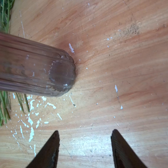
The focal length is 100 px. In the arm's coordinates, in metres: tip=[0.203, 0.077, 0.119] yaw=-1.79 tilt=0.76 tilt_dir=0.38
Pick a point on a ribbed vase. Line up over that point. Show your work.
Ribbed vase: pixel (9, 64)
Where the gripper would land: (111, 113)
Offset right in the image ≈ -0.090 m
Offset up in the image ≈ 0.070 m
Image right, in the arm's axes = (cos(yaw), sin(yaw)) = (cos(-1.79), sin(-1.79)) = (-0.217, -0.976)
Image up, in the arm's axes = (-sin(yaw), cos(yaw)) = (0.976, -0.217)
Move = offset right * image right + offset up * image up = -0.090 * (-0.217, -0.976) + 0.070 * (0.976, -0.217) = (0.088, 0.073) m
Goal = tip + move = (0.203, 0.077) + (0.088, 0.073) = (0.291, 0.150) m
Distance to move = sqrt(0.088^2 + 0.073^2) = 0.114 m
Lined up before the move (within 0.02 m)? 0.114 >= 0.02, so no
